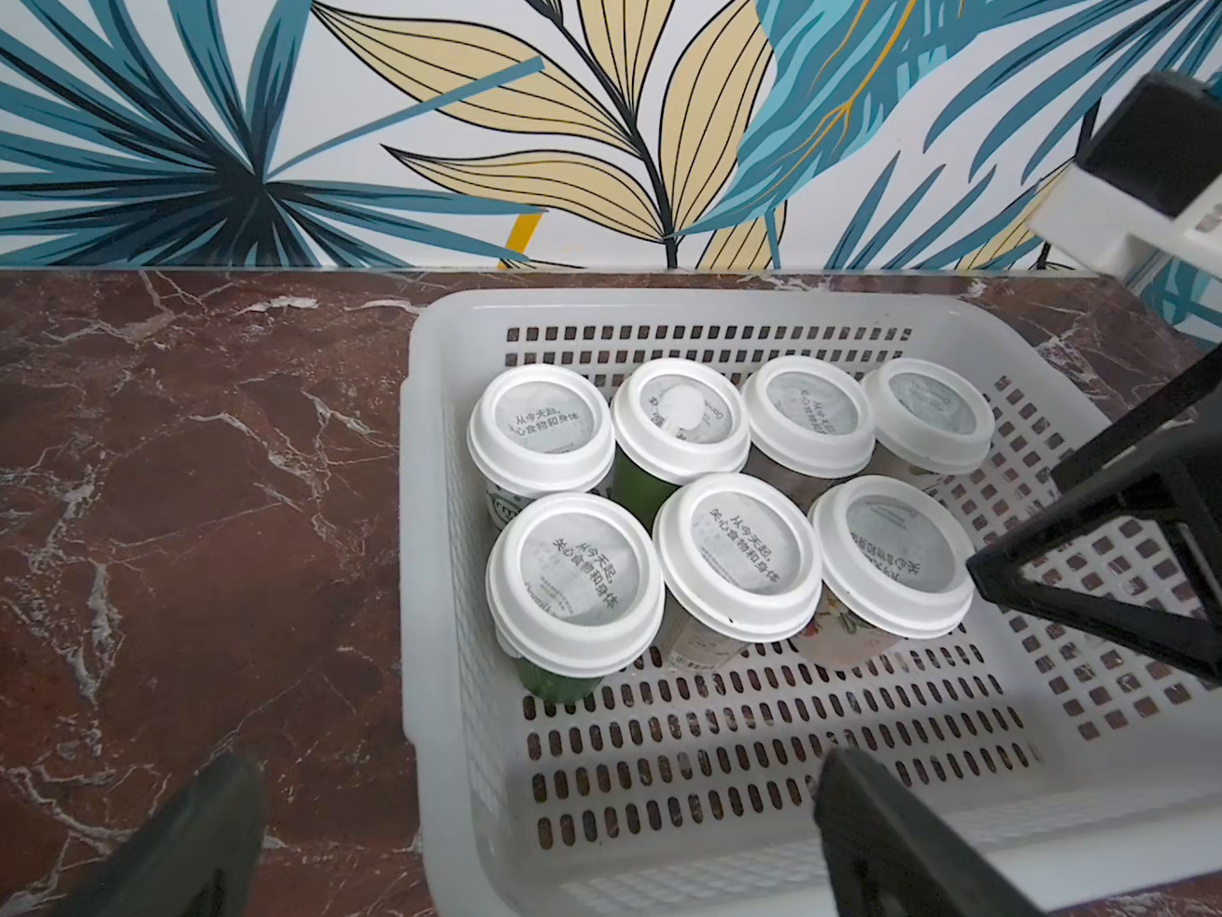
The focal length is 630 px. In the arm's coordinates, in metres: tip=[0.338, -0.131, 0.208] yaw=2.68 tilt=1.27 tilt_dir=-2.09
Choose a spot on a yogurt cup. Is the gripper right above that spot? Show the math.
Yogurt cup: at (735, 537)
Where the gripper would land: (477, 907)
Error right in the image ≈ 0.105 m
Error up in the image ≈ 0.127 m
Image right, in the arm's axes = (cos(yaw), sin(yaw)) = (cos(2.68), sin(2.68)) = (-0.895, 0.445)
Image up, in the arm's axes = (-sin(yaw), cos(yaw)) = (-0.445, -0.895)
Move = error right · image right + error up · image up = 0.105 · (-0.895, 0.445) + 0.127 · (-0.445, -0.895) = (-0.150, -0.067) m
Goal = tip + move = (0.338, -0.131) + (-0.150, -0.067) = (0.188, -0.198) m
Distance to move = √((-0.150)² + (-0.067)²) = 0.164 m
Lined up (within 0.02 m)? 0.164 ≥ 0.02, so no
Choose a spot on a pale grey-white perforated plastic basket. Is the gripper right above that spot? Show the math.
Pale grey-white perforated plastic basket: at (616, 817)
Where the gripper would land: (477, 907)
Error right in the image ≈ 0.066 m
Error up in the image ≈ 0.046 m
Image right, in the arm's axes = (cos(yaw), sin(yaw)) = (cos(2.68), sin(2.68)) = (-0.895, 0.445)
Image up, in the arm's axes = (-sin(yaw), cos(yaw)) = (-0.445, -0.895)
Move = error right · image right + error up · image up = 0.066 · (-0.895, 0.445) + 0.046 · (-0.445, -0.895) = (-0.080, -0.012) m
Goal = tip + move = (0.338, -0.131) + (-0.080, -0.012) = (0.258, -0.143) m
Distance to move = √((-0.080)² + (-0.012)²) = 0.081 m
Lined up (within 0.02 m)? 0.081 ≥ 0.02, so no
